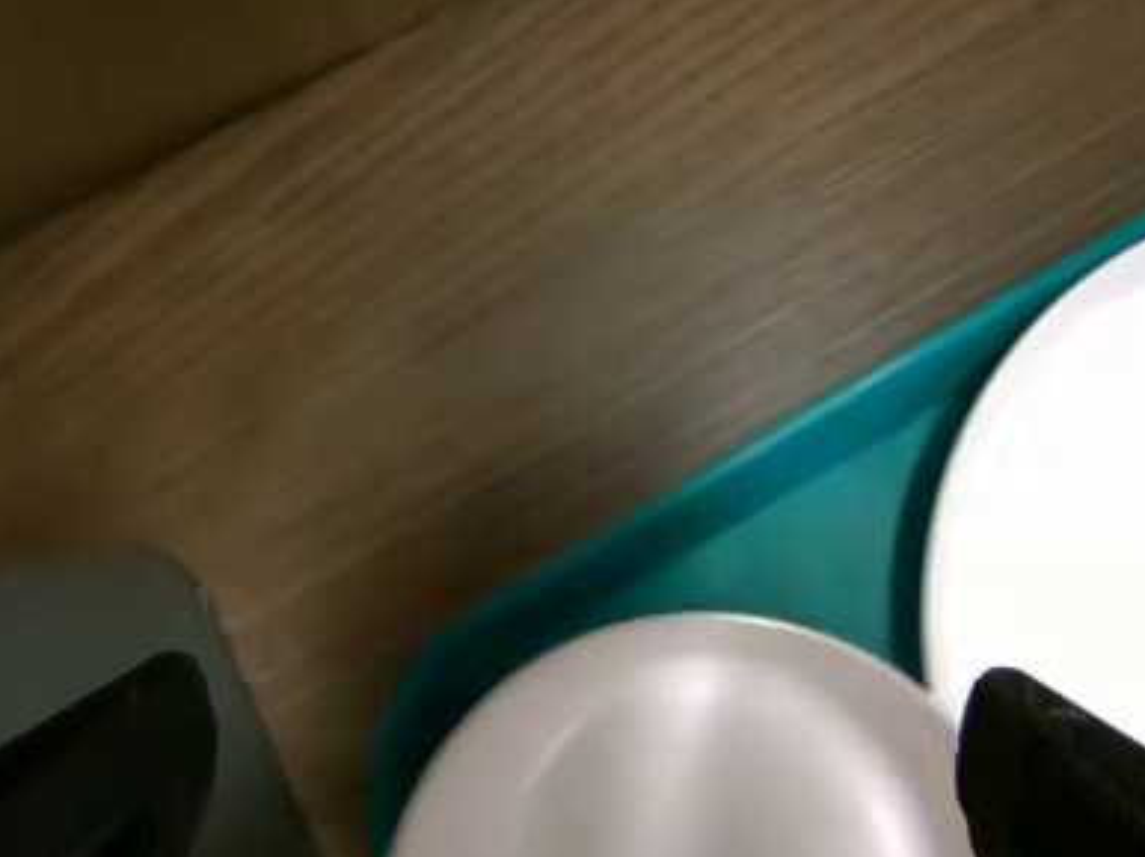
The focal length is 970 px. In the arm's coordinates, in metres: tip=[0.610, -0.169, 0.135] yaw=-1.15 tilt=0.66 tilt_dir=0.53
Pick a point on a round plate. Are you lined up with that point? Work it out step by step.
Round plate: at (710, 757)
Where the gripper would land if it went straight down: (624, 641)
Offset right in the image: about 0.016 m
Offset up in the image: about -0.020 m
Image right, in the arm's axes = (cos(yaw), sin(yaw)) = (cos(-1.15), sin(-1.15)) = (0.408, -0.913)
Image up, in the arm's axes = (-sin(yaw), cos(yaw)) = (0.913, 0.408)
Move = offset right * image right + offset up * image up = 0.016 * (0.408, -0.913) + (-0.020) * (0.913, 0.408) = (-0.012, -0.023) m
New position = tip + move = (0.610, -0.169) + (-0.012, -0.023) = (0.598, -0.192) m
Distance to move = sqrt((-0.012)^2 + (-0.023)^2) = 0.026 m
Lined up (within 0.02 m)? 0.026 >= 0.02, so no
